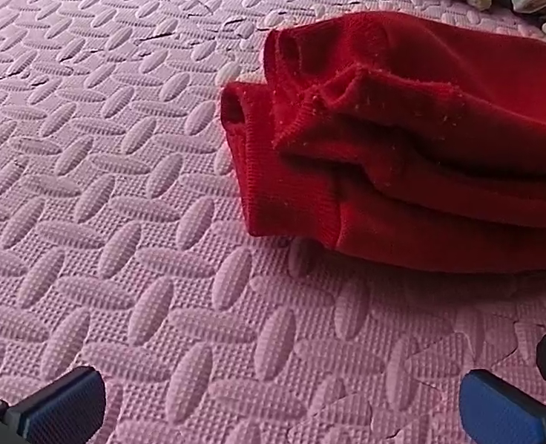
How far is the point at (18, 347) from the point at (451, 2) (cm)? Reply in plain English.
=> Around 48 centimeters.
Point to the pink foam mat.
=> (21, 162)
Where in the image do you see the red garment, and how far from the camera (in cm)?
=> (458, 139), 21 centimeters
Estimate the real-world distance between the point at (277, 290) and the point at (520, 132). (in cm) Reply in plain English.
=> Straight line: 12 centimeters.
